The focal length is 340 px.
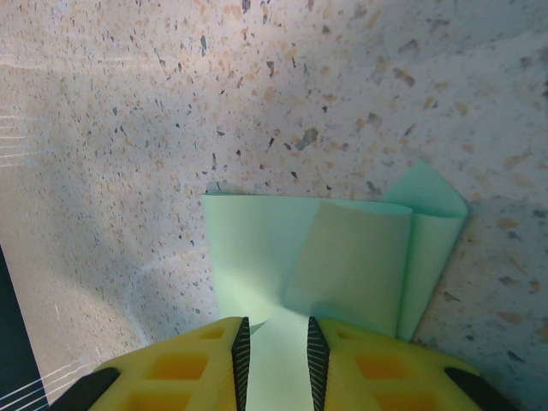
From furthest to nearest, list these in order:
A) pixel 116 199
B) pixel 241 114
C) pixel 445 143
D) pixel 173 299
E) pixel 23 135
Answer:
pixel 23 135
pixel 116 199
pixel 173 299
pixel 241 114
pixel 445 143

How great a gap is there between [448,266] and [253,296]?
0.06m

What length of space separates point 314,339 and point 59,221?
25.9 centimetres

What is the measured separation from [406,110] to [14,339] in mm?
839

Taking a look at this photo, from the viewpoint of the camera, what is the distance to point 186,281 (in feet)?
0.46

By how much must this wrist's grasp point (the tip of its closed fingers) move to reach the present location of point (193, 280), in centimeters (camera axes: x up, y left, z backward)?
(0.6, 3.4, -4.3)

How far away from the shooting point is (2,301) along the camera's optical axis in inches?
25.08

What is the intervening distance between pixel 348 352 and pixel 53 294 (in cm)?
38.6

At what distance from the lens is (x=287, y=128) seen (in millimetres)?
85

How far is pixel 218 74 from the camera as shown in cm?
9.8

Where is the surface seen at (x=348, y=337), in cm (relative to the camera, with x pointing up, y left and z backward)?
(-2.9, -1.7, -7.6)

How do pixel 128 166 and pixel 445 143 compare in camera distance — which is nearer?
pixel 445 143

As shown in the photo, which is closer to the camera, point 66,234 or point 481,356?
point 481,356

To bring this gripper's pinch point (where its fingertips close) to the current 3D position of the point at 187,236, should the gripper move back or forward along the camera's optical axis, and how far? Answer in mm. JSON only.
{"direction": "forward", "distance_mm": 38}

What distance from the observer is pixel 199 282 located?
133 mm

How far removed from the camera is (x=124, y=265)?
187 mm

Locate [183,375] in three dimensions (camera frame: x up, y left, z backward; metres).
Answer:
(-0.036, 0.020, -0.072)

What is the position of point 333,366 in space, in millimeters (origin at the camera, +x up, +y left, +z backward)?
(-30, -11, -64)

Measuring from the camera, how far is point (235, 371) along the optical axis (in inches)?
2.74

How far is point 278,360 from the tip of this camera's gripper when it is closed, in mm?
21

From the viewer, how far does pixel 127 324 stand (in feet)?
0.68

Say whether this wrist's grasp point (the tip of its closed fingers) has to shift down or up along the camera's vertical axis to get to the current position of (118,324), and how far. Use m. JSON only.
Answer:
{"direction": "down", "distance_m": 0.041}

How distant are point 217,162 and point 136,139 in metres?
0.06

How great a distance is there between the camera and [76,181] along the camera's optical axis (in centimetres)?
21.1

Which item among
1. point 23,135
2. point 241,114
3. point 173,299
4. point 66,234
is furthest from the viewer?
point 23,135
